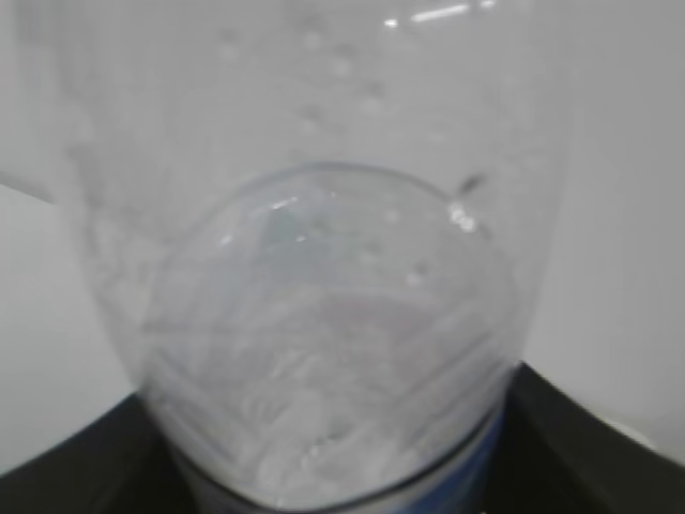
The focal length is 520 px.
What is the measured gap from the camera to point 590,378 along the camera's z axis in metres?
0.501

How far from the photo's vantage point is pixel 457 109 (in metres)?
0.385

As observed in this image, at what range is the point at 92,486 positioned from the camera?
0.064 metres

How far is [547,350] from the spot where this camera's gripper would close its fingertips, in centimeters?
43.2

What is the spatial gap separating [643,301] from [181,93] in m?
0.410

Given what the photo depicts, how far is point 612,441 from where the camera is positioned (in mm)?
74

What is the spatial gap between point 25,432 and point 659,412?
0.524 m

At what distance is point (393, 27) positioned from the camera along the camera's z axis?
365 millimetres

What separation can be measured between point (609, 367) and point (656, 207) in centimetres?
16.4

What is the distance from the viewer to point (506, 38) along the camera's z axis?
364mm

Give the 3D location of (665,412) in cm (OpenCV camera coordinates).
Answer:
(29.9, 16.4, 49.4)

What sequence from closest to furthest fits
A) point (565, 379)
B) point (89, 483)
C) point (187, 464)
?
point (89, 483) → point (187, 464) → point (565, 379)

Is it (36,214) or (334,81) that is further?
(36,214)

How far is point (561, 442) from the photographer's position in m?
0.074

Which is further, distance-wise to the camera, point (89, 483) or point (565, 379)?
point (565, 379)

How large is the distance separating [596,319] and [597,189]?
12.7 cm

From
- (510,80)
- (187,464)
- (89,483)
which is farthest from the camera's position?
(510,80)

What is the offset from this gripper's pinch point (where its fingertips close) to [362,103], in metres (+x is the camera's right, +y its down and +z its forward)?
(0.014, -0.124, 0.266)

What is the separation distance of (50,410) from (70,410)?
0.038ft

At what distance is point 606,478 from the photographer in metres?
0.065

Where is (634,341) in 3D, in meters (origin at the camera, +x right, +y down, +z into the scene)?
(0.255, 0.092, 0.468)

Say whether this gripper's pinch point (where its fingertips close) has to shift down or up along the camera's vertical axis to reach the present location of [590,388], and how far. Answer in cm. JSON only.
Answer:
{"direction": "down", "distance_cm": 11.9}

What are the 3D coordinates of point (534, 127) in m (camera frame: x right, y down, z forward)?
(0.140, -0.081, 0.389)

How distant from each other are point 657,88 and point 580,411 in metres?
0.367

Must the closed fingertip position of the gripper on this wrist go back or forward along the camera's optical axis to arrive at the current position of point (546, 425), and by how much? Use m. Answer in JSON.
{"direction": "back", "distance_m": 0.043}

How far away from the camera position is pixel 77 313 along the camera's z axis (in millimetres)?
436

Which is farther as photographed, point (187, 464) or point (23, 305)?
point (23, 305)
